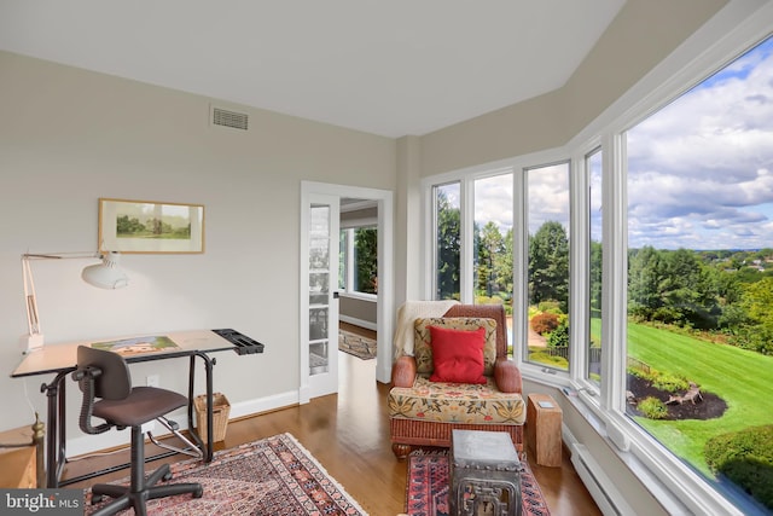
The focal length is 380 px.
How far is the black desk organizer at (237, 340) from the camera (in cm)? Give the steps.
Endpoints: (212, 329), (261, 353)
Physical size: about 37.3 cm
Size in the image = sqrt((261 - 212)^2 + (353 - 329)^2) = 55 px
Distance from the camera = focal length * physical size / size in the image = 380 * 37.3 / 55 = 257.7 cm
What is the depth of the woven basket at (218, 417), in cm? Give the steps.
Endpoints: (215, 392), (215, 442)
Physical size: about 37.1 cm
Size in the image = 442 - 392 = 50 px
Distance from the camera = focal length * physical size / size in the image = 380 * 37.1 / 50 = 282.0 cm
